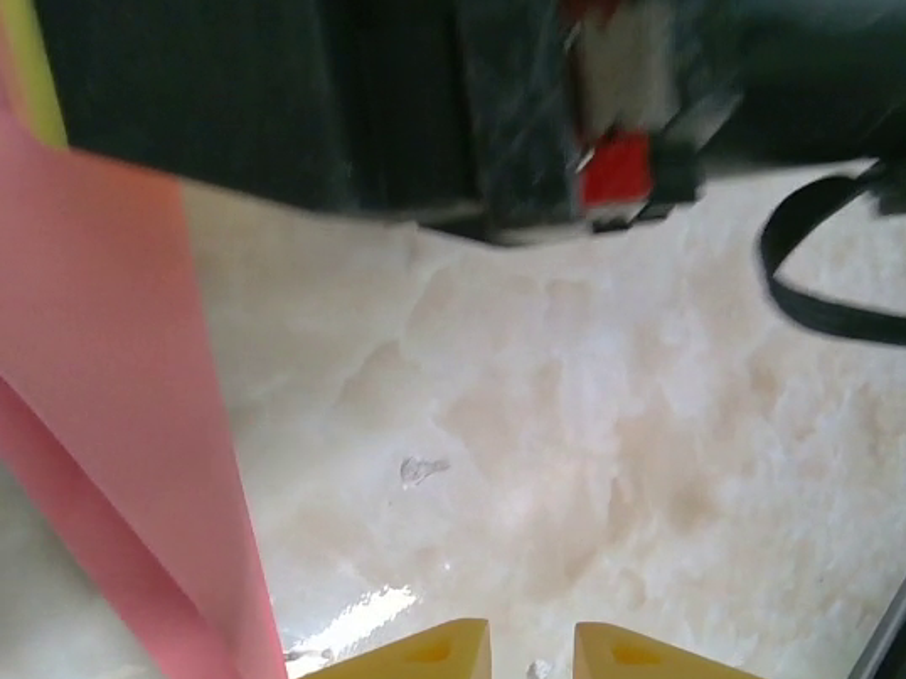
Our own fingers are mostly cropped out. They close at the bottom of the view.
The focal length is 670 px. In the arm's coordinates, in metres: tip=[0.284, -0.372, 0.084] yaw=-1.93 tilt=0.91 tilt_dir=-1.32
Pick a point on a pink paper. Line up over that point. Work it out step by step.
Pink paper: at (113, 422)
Going straight down, the gripper lands at: (306, 573)
Error right in the image ~ -0.036 m
Error up in the image ~ 0.033 m
Image right, in the arm's axes = (cos(yaw), sin(yaw)) = (cos(-1.93), sin(-1.93)) = (-0.352, -0.936)
Image up, in the arm's axes = (-sin(yaw), cos(yaw)) = (0.936, -0.352)
Move = error right * image right + error up * image up = -0.036 * (-0.352, -0.936) + 0.033 * (0.936, -0.352) = (0.044, 0.022) m
Goal = tip + move = (0.284, -0.372) + (0.044, 0.022) = (0.328, -0.350) m
Distance to move = sqrt(0.044**2 + 0.022**2) = 0.049 m
Lined up to begin with (within 0.02 m)? 0.049 >= 0.02, so no
